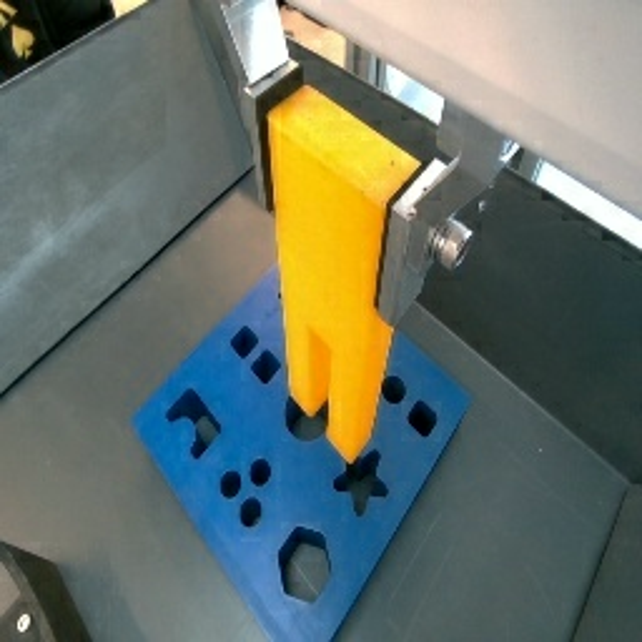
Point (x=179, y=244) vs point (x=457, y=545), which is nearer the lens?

point (x=457, y=545)

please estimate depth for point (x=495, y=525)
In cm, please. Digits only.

35.5

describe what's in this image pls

A metal gripper is holding a yellow-orange two-pronged block above a blue board with variously shaped holes, on a dark grey surface with raised walls.

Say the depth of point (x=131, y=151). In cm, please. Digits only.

50.7

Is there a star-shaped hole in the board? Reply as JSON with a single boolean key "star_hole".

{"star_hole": true}

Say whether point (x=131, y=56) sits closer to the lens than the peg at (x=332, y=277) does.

No.

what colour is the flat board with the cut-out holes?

Blue

